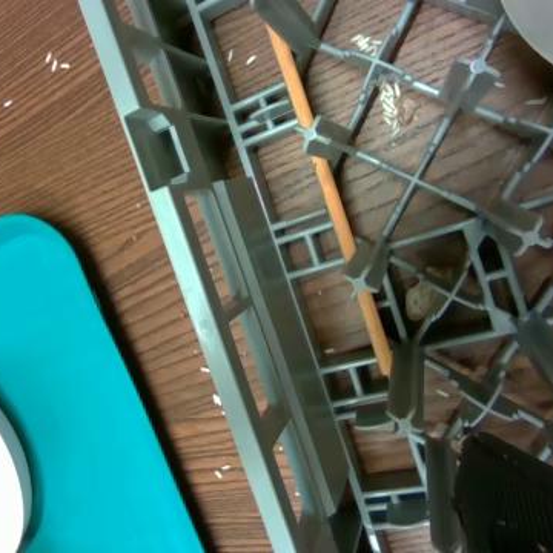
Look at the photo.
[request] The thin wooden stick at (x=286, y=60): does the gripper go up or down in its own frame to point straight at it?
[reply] up
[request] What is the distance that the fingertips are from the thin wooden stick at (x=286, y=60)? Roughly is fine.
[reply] 19 centimetres
